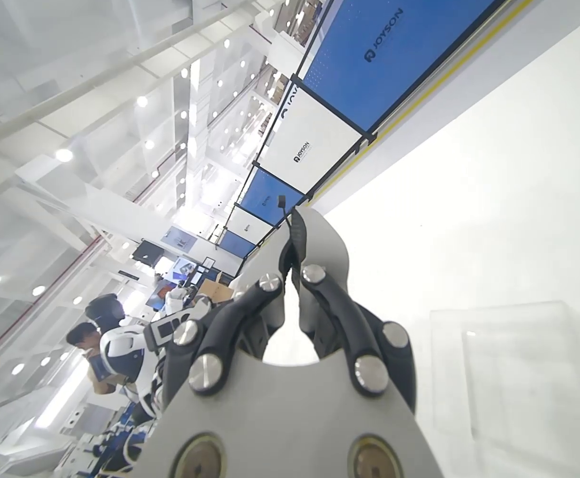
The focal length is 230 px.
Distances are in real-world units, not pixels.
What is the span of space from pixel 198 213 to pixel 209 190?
738 millimetres

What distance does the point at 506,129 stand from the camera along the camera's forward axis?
273mm

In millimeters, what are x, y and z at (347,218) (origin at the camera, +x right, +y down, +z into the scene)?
(155, -55, 555)

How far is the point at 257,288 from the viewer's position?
85 millimetres

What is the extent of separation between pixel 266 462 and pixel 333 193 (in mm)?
2606

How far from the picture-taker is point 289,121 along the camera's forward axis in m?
2.469

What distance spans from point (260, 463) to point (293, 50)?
726.4 centimetres

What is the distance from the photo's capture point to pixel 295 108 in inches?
91.30

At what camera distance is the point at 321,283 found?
0.082 m

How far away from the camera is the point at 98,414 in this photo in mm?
4431

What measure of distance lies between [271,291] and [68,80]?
18.082 feet

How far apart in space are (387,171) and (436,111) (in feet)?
5.002

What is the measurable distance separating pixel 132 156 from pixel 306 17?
623.7 cm

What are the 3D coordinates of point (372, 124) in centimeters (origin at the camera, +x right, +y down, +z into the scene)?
(89.8, -123.7, 219.8)

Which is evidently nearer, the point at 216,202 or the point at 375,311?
the point at 375,311

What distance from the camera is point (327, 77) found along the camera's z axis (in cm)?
198.0

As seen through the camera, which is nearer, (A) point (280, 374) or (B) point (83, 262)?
(A) point (280, 374)

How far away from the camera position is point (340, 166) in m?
2.727

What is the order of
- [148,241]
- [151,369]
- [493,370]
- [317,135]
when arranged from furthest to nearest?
[148,241], [317,135], [151,369], [493,370]

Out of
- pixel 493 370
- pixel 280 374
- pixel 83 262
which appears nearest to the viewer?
pixel 280 374

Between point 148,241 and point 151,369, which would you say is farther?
point 148,241

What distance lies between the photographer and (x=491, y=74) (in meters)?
1.180

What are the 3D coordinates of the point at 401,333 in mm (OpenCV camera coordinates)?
(37, 30, 70)
